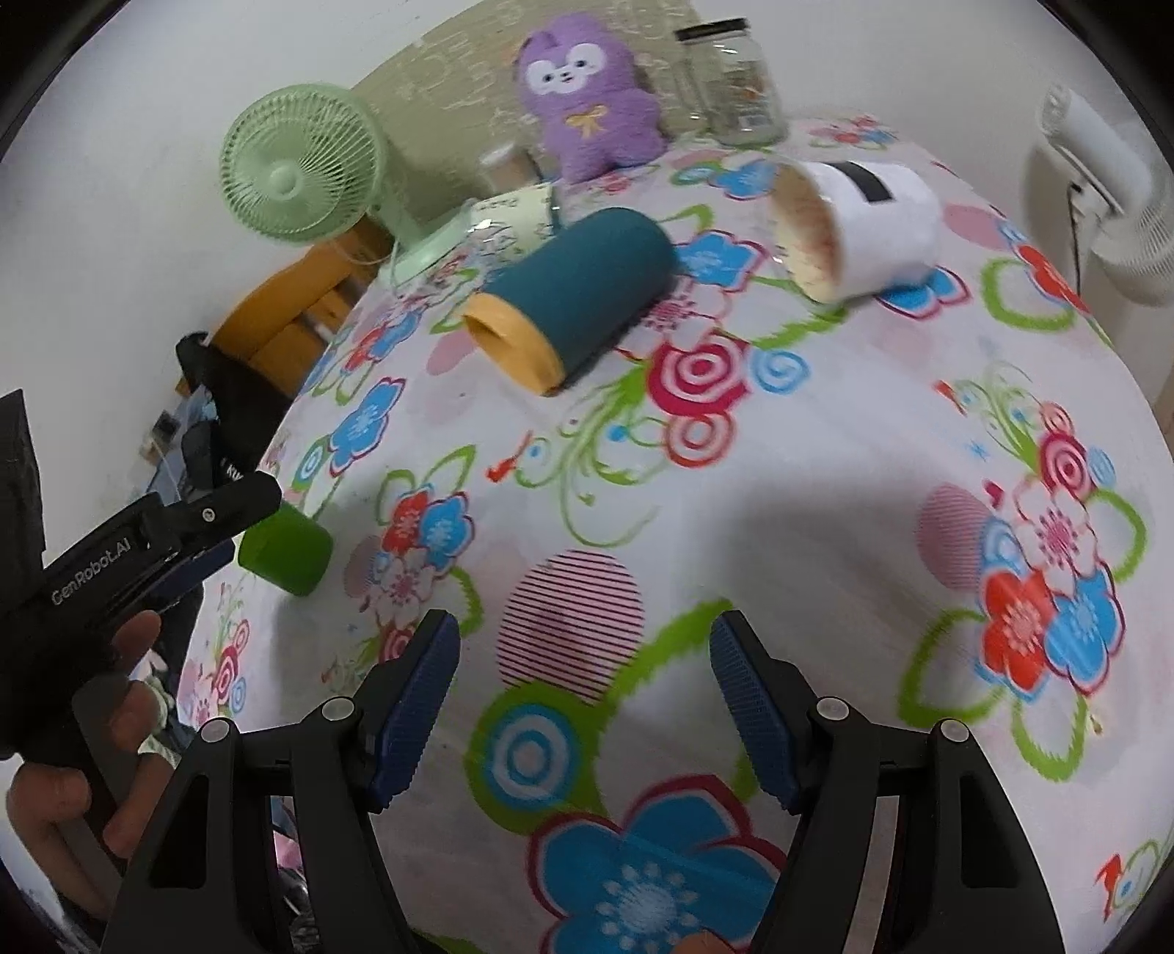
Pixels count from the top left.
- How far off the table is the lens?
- 13.8 cm
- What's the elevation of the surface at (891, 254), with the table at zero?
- 3.3 cm
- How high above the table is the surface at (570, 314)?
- 3.5 cm
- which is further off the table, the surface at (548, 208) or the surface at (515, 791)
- the surface at (548, 208)
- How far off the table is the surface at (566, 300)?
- 4.0 cm
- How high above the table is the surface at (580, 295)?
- 3.8 cm
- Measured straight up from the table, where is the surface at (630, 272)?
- 3.0 cm
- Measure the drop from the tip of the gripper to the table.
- 2.1 cm
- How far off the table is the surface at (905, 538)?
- 0.0 cm
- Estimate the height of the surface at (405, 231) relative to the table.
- 4.7 cm
